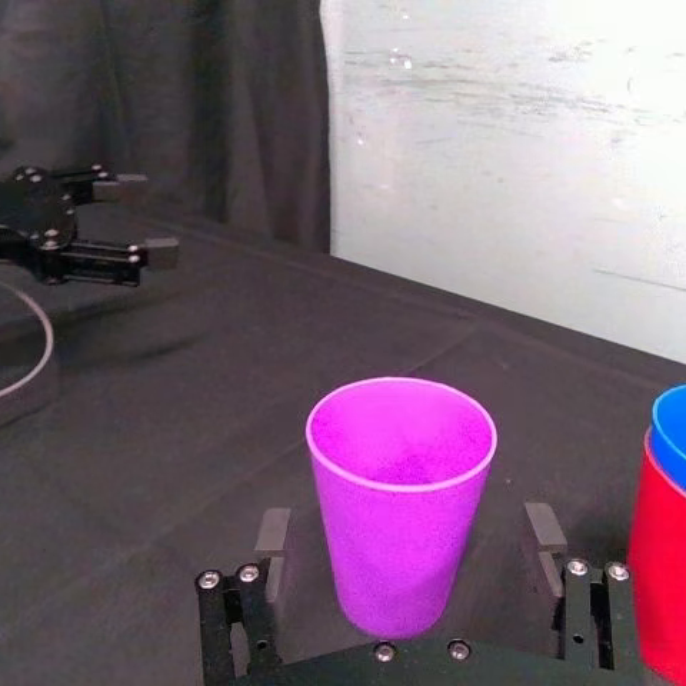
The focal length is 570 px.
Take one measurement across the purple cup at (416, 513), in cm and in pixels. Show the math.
Real size: about 9.4 cm
Endpoints: (390, 378), (437, 619)
Size in pixels = sqrt((437 - 390)^2 + (619 - 378)^2) = 246 px
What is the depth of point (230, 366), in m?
0.390
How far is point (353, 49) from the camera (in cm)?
82.7
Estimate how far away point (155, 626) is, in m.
0.212
